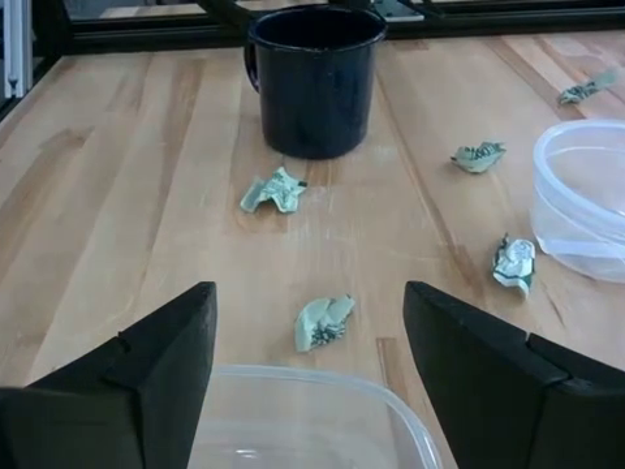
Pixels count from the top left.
Ignoring sideways offset, the black mug @ 315,78 is ahead of the fingertips along the approach axis by 21.1 centimeters.
The gripper's vertical error to the black mug @ 315,78, expressed in its own frame, is 5.2 centimeters up.
